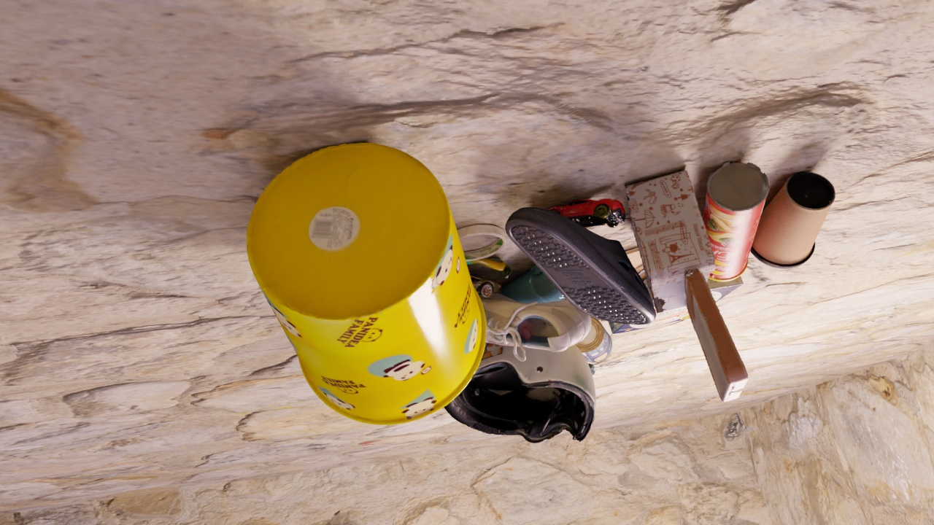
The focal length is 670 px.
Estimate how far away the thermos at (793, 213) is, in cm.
91.2
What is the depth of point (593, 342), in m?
1.29
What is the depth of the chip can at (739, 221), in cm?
87.9
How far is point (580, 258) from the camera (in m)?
0.79
